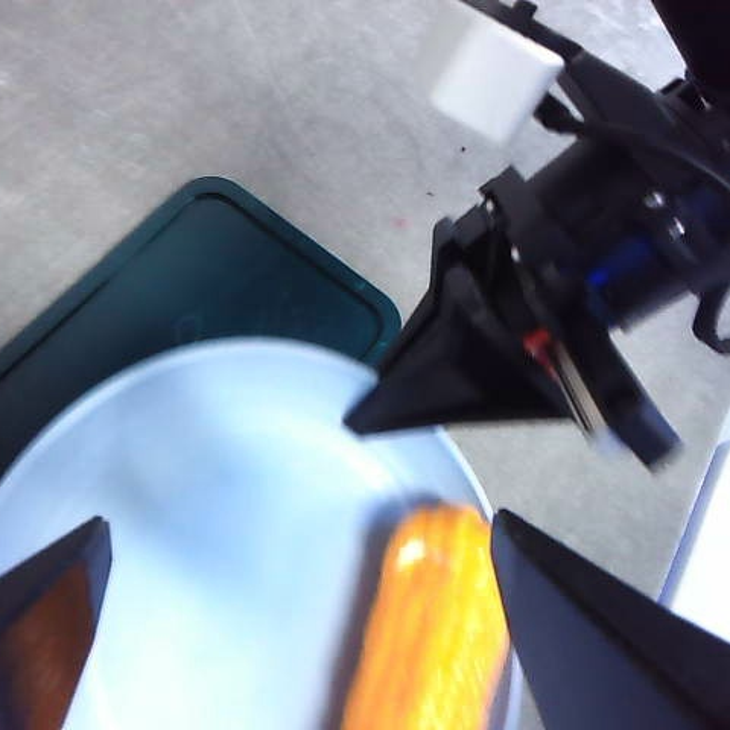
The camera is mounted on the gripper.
**Are you pointing at the plate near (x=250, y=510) closely enough that the miss is under 40mm? True or false?**
false

**Left/right offset of the black tray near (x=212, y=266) with respect to the end effector, in millimeters? Number only. Count right as positive.**
-57

**The long yellow-orange bumpy corn cob is on the left or the right of the end effector?**
right

**The long yellow-orange bumpy corn cob: does the gripper go up or down in its camera picture to point straight at it?**
down

